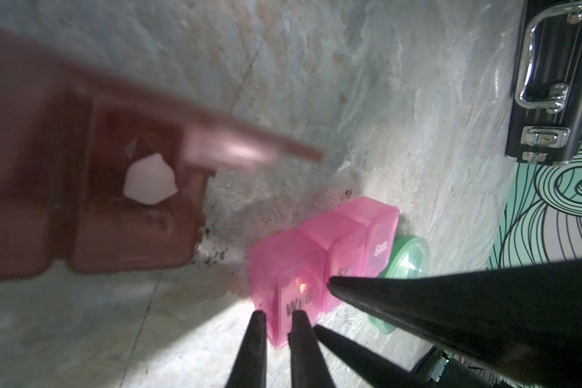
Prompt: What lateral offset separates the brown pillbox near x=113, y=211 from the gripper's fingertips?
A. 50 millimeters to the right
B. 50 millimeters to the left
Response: B.

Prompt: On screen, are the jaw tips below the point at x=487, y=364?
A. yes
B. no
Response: B.

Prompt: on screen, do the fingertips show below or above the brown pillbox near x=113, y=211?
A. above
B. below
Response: B.

